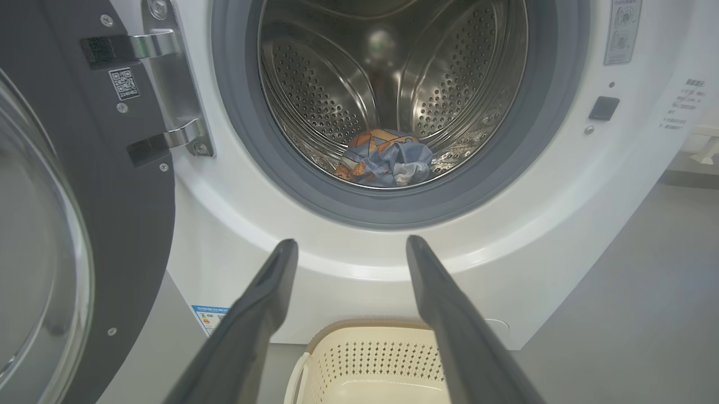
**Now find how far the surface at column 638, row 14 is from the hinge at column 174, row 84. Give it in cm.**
I get 39.1 centimeters.

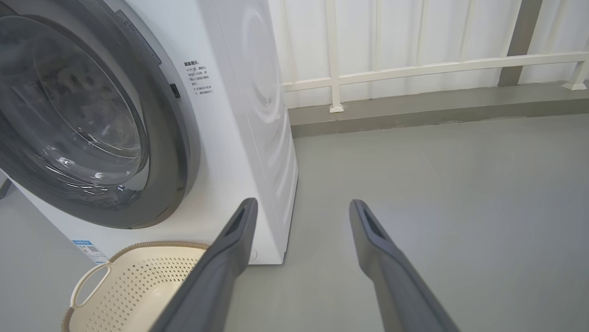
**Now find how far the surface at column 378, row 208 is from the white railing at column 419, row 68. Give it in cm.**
I get 74.3 centimeters.

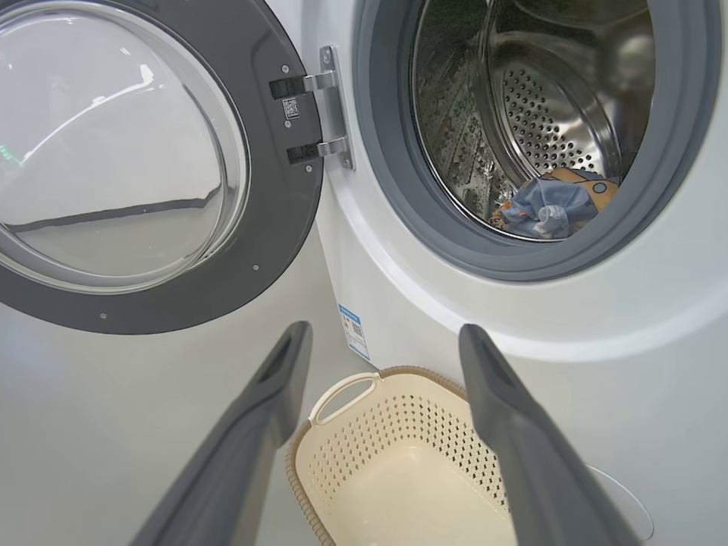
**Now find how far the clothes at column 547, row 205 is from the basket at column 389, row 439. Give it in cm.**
I get 38.6 centimeters.

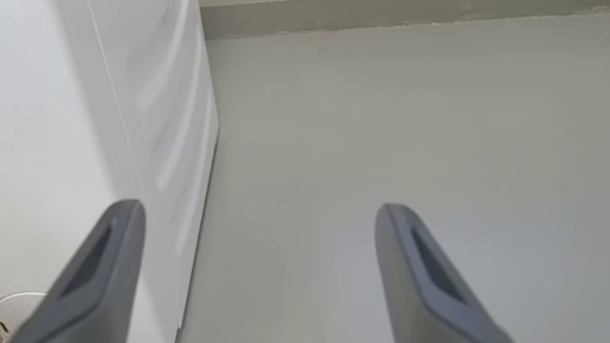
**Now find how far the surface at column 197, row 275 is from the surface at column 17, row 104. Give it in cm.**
I get 34.5 centimeters.

